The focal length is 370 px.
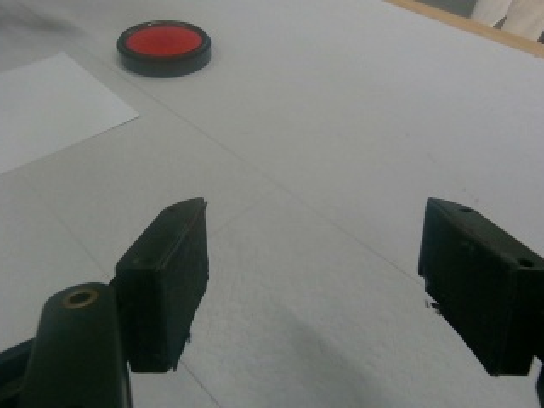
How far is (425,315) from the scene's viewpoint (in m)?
0.15

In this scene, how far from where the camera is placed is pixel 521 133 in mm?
243

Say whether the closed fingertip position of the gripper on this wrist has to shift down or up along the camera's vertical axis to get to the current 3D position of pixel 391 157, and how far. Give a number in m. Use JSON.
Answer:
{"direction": "up", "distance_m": 0.034}

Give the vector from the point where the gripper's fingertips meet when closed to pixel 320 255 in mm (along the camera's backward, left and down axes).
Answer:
(-56, -10, 17)

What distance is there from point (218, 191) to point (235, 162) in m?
0.02

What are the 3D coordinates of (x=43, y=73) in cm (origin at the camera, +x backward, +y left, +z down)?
(-25.9, 15.9, -9.1)

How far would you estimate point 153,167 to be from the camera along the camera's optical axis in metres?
0.20

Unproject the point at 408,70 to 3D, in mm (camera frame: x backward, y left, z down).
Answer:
(-294, -111, -108)

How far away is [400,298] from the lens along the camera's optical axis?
0.15 meters

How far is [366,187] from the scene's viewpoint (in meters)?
0.20

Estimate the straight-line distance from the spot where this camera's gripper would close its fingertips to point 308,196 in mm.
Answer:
82

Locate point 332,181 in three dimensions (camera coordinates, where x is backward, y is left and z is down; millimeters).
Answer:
(-202, -33, -13)

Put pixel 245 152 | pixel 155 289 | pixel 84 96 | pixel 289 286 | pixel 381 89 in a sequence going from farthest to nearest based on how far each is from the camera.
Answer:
pixel 381 89 > pixel 84 96 > pixel 245 152 > pixel 289 286 > pixel 155 289

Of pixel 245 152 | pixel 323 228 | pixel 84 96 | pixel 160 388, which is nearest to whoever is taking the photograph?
pixel 160 388

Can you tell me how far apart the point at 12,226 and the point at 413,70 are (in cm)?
28.9

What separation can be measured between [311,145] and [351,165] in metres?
0.03

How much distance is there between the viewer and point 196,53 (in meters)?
0.27

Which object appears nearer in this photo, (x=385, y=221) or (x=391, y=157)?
(x=385, y=221)

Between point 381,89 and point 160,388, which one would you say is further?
point 381,89

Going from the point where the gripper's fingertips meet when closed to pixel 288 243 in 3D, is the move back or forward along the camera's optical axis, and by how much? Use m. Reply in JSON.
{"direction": "forward", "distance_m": 0.060}

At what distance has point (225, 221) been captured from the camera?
0.586 ft

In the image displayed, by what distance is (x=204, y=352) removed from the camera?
137 millimetres

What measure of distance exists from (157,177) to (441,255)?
0.15 m

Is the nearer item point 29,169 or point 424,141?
point 29,169

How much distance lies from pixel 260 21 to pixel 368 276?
0.905 ft

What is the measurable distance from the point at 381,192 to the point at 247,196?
72mm

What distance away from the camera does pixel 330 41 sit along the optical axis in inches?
12.65
